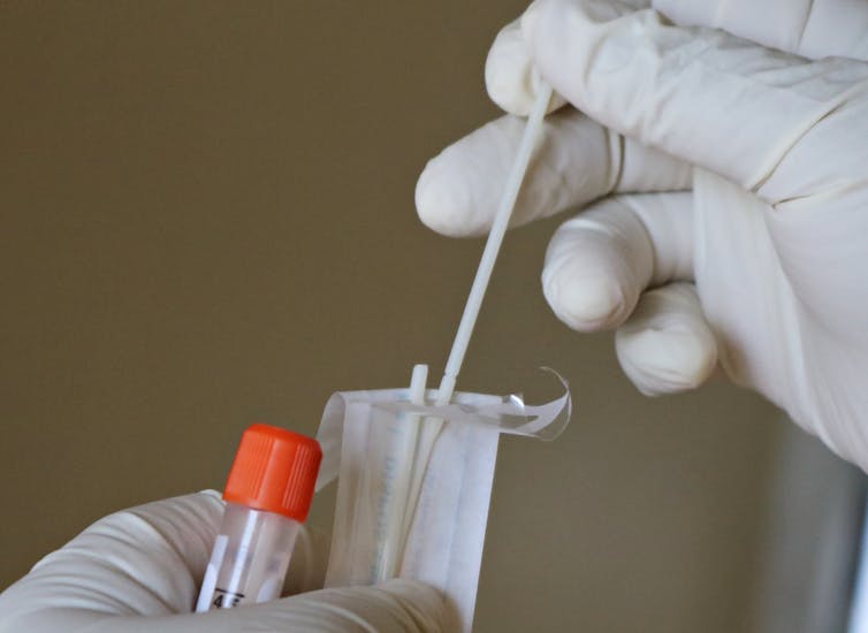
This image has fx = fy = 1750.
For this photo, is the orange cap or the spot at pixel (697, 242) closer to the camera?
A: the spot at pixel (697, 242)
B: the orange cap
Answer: B
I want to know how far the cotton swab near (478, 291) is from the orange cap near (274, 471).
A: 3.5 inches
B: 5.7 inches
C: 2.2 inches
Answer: C
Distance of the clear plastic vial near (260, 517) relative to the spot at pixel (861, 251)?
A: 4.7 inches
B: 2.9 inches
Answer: A
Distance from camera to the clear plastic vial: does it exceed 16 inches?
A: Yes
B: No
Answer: B
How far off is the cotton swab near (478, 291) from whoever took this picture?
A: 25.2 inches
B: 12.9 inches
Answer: B
